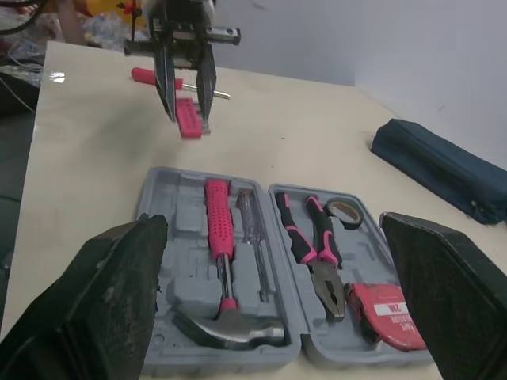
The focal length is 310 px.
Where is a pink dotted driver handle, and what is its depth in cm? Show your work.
Location: (220, 229)
Edges: (208, 221), (231, 219)
Span in pixels = √((231 - 208)² + (221 - 219)²) = 23 px
Actual span ≈ 2.0 cm
Distance from the camera = focal length · actual span / span in pixels = 310 · 2.0 / 23 = 27.0 cm
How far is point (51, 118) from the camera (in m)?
0.369
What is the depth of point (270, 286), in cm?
23.4
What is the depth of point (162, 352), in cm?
17.6
